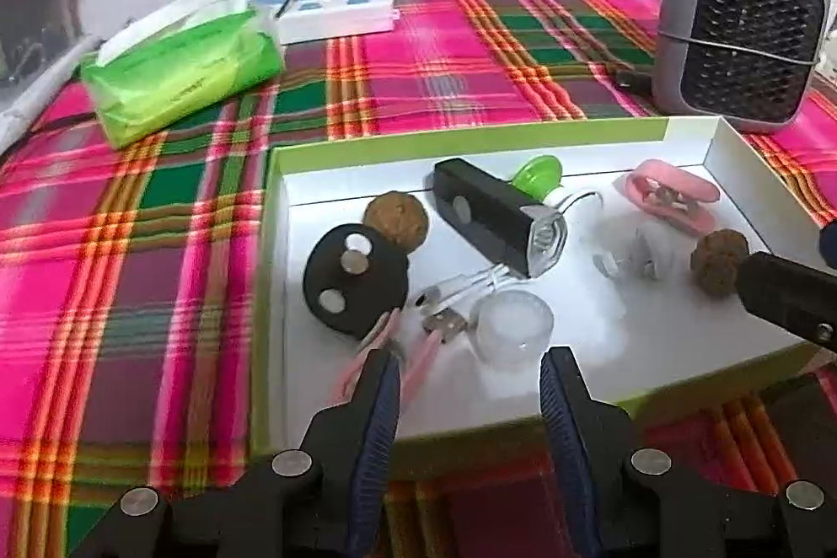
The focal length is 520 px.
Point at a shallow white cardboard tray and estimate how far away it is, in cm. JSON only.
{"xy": [639, 336], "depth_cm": 20.0}
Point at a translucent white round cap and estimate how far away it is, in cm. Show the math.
Position in the image: (512, 333)
Edge pixels: (513, 368), (515, 289)
Size in the image = √((515 - 513)² + (368 - 289)²) = 79 px
Physical size ≈ 3.0 cm
Depth = focal length · physical size / size in the image = 520 · 3.0 / 79 = 19.7 cm
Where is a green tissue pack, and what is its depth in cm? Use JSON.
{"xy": [152, 82], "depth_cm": 28.6}
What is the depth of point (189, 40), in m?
0.302
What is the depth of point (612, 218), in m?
0.249
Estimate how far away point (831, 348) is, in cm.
10.2
